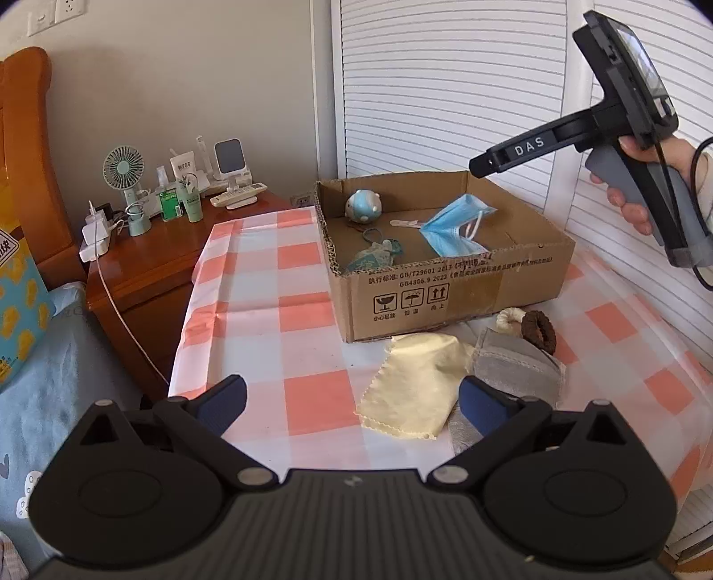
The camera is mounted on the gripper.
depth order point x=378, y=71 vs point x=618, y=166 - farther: Point x=378, y=71
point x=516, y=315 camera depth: 303 millimeters
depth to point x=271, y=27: 710 millimeters
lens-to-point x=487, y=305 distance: 305 millimeters
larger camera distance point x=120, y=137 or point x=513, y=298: Point x=120, y=137
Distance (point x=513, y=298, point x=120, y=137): 945 millimeters
